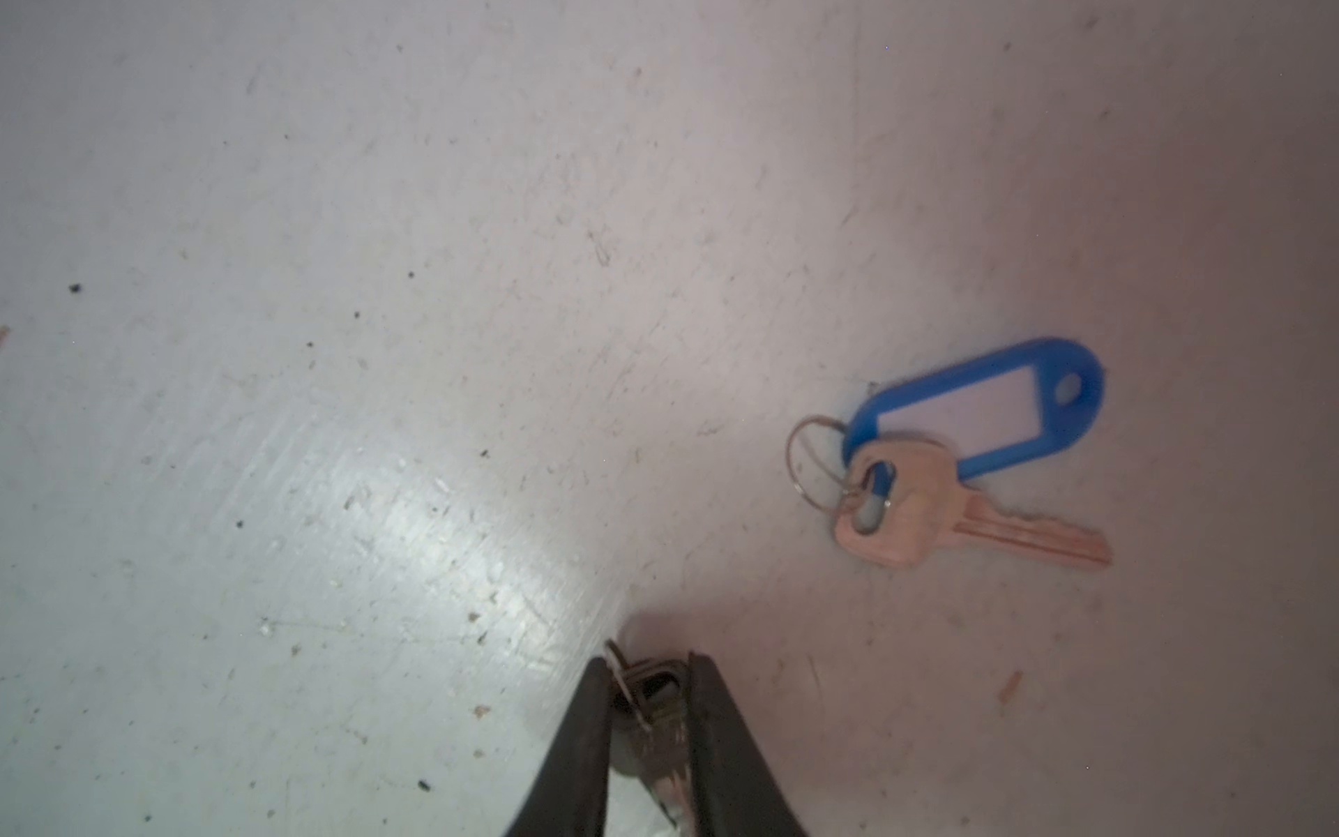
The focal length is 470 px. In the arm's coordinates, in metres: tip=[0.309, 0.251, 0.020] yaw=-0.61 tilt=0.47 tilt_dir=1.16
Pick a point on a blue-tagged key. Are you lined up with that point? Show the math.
Blue-tagged key: at (1015, 402)
Spot straight below the gripper: (641, 662)
Offset right in the picture ≈ 0.075 m
Offset up in the picture ≈ 0.053 m
Picture right, in the arm's axes = (cos(yaw), sin(yaw)) = (cos(-0.61), sin(-0.61)) = (0.820, -0.573)
Picture up, in the arm's axes = (-sin(yaw), cos(yaw)) = (0.573, 0.820)
Move = offset right · picture right + offset up · picture up = 0.075 · (0.820, -0.573) + 0.053 · (0.573, 0.820) = (0.092, 0.000) m
New position = tip + move = (0.309, 0.251) + (0.092, 0.000) = (0.401, 0.251) m
Distance to move = √(0.092² + 0.000²) = 0.092 m
Lined up (within 0.02 m)? 0.092 ≥ 0.02, so no
